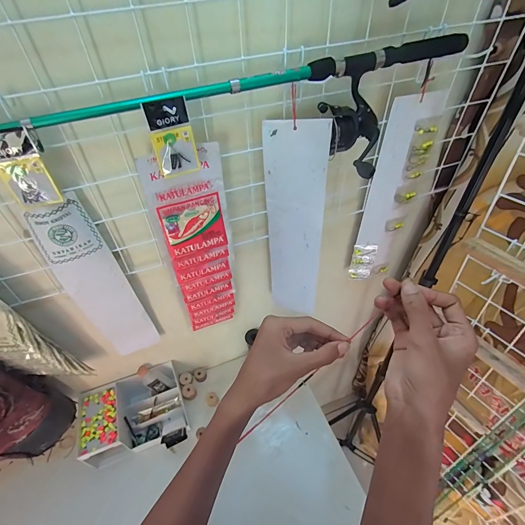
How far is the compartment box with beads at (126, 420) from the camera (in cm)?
76.3
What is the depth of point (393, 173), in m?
0.610
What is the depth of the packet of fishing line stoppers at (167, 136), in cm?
39.9
